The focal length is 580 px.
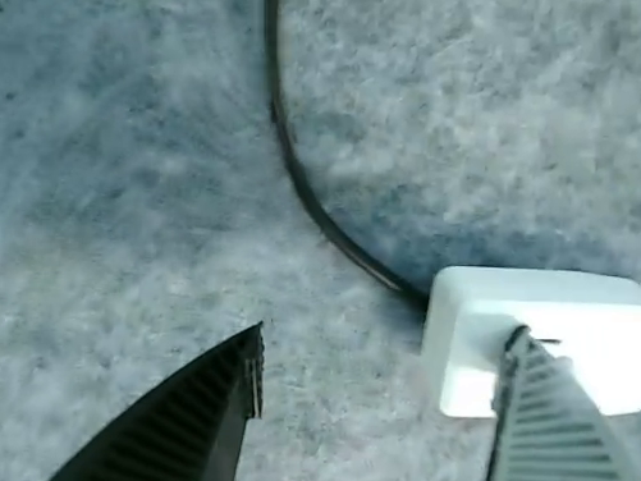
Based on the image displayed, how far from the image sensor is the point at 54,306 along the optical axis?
0.178 metres

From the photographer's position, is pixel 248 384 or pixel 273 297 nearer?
pixel 248 384

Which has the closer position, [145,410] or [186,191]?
[145,410]

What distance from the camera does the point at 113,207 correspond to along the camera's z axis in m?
0.169

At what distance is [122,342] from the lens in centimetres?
18.0

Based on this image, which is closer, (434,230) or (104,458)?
(104,458)

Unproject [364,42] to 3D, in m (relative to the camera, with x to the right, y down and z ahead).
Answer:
(0.012, -0.053, 0.159)

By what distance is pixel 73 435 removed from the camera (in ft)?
0.618

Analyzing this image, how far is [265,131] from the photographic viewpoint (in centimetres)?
16.3

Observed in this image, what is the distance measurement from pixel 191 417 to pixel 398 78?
0.106 m

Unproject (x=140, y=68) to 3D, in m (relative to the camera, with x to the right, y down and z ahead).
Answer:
(-0.050, -0.047, 0.159)

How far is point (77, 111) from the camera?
0.534ft

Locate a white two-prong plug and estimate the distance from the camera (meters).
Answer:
(548, 330), 0.149 meters

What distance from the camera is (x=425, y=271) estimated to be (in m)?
0.173

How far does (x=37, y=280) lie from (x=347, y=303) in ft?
0.315

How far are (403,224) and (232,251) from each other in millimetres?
51

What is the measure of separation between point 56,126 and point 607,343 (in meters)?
0.161

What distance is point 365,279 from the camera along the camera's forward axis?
0.173m
